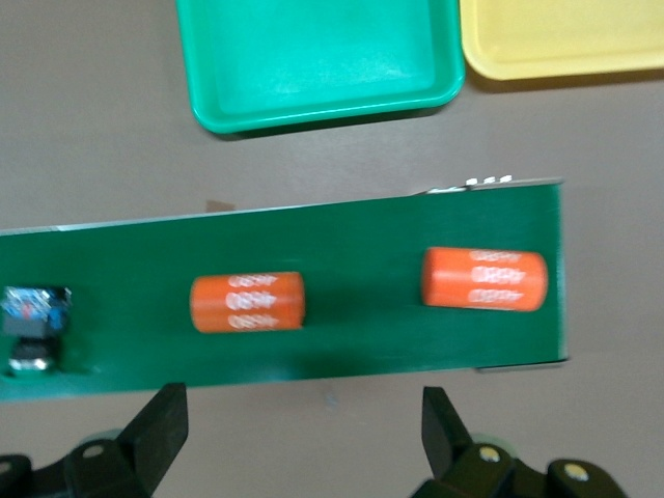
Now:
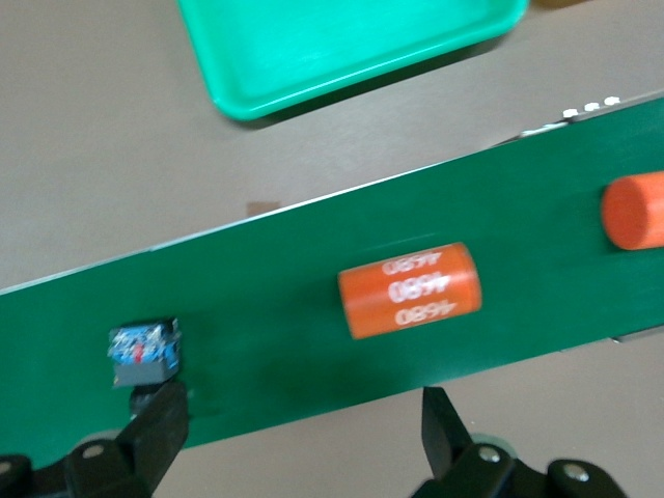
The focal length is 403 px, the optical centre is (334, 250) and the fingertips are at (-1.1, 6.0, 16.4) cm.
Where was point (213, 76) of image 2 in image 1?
[195, 91]
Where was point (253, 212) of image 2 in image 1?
[211, 208]
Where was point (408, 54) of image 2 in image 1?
[361, 106]
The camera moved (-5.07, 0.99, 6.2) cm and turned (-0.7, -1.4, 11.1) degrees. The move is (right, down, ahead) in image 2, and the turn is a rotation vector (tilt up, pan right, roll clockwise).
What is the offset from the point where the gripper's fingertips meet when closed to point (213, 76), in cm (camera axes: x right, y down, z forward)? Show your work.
Same point in image 1: (195, 91)
Lens distortion: small
Corrected for the turn = (195, 91) rotated by (0.7, 1.4, -11.1) degrees = (177, 115)
Disparity in y = 115 - 76 = 39 px
Pixels from centre = 115 - 250 = -135 px
Depth = (focal length * move down - pixels from centre * move ahead) / disparity = (403 * 0.99 - (-135) * 6.2) / 39 = (398.97 - (-837)) / 39 = 1235.97 / 39 = 31.7 cm
Right of the camera: about -9.7 cm
Down from the camera: about -13.9 cm
From the fingertips = (right, down, depth) - fingertips = (-9.7, -13.9, 31.7) - (-1.1, 6.0, 16.4) = (-8.6, -19.9, 15.3) cm
Is that point where the fingertips would close? no
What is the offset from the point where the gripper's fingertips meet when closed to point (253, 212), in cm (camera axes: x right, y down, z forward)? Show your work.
Same point in image 1: (211, 208)
Lens distortion: small
Corrected for the turn = (211, 208) rotated by (0.7, 1.4, -11.1) degrees = (215, 227)
Disparity in x = 215 - 253 = -38 px
Pixels from centre = 215 - 334 = -119 px
Depth = (focal length * move right - pixels from centre * move ahead) / disparity = (403 * (-5.07) - (-119) * 6.2) / (-38) = (-2043.21 - (-737.8)) / (-38) = -1305.41 / (-38) = 34.4 cm
Right of the camera = (x - centre x) * depth / focal length = (253 - 334) * 34.4 / 403 = -6.9 cm
Down from the camera = (y - centre y) * depth / focal length = (212 - 250) * 34.4 / 403 = -3.2 cm
From the fingertips = (right, down, depth) - fingertips = (-6.9, -3.2, 34.4) - (-1.1, 6.0, 16.4) = (-5.8, -9.2, 18.0) cm
Is that point where the fingertips would close? no
